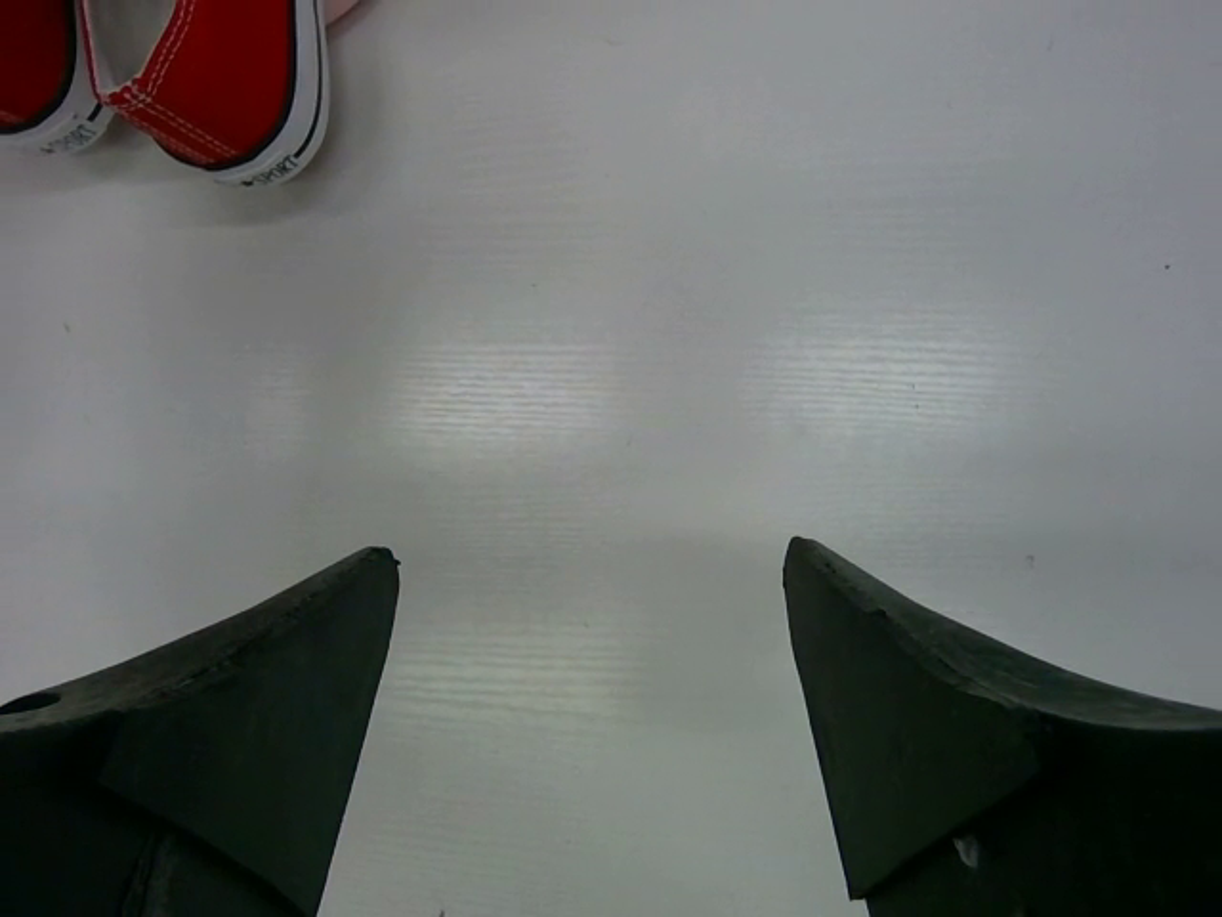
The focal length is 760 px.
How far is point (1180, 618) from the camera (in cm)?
28.8
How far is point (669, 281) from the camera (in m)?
0.31
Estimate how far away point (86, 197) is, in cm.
34.1
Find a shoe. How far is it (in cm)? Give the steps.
Location: (222, 81)
Edge pixels: (98, 93), (329, 93)
Size in the image = 329 - 98 = 231 px
Actual size: about 8.1 cm
Depth = focal length * actual size / size in the image = 760 * 8.1 / 231 = 26.6 cm
